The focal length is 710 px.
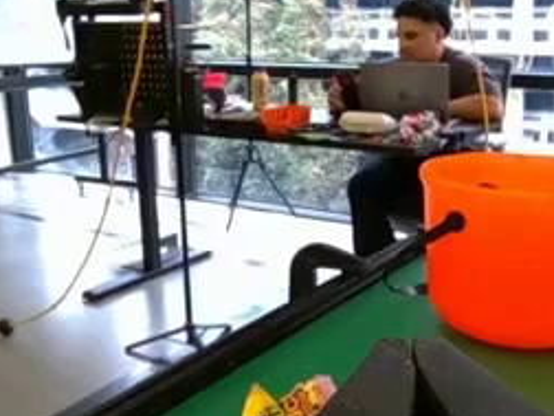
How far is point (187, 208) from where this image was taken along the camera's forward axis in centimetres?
406.0

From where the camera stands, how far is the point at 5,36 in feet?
12.020

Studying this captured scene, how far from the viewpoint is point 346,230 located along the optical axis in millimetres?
3654

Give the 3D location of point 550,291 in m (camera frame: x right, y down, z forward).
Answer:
(0.204, 0.062, 0.516)

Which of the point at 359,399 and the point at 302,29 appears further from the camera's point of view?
the point at 302,29

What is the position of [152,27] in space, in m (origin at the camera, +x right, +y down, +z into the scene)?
(-0.388, -0.568, 2.315)

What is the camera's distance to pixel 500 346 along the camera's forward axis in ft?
1.808

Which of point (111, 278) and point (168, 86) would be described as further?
point (111, 278)

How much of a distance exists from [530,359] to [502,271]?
0.074 m

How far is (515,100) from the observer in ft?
10.700

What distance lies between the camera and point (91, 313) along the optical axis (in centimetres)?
272.4

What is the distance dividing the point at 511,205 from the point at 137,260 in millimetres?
2882

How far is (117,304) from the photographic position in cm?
281.8

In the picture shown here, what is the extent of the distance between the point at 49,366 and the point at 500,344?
6.717 feet

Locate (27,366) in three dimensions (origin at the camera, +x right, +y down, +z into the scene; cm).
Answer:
(-80.8, 51.7, 233.6)

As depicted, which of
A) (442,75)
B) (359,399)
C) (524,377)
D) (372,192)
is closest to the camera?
(359,399)

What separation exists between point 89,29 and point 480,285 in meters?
2.224

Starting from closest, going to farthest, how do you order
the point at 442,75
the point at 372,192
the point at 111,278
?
1. the point at 442,75
2. the point at 372,192
3. the point at 111,278

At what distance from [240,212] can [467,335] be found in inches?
136.51

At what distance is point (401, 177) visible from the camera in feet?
8.860

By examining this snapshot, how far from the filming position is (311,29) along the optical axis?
3.620 meters

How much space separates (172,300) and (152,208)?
48.3 centimetres

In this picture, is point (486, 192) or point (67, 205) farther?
point (67, 205)
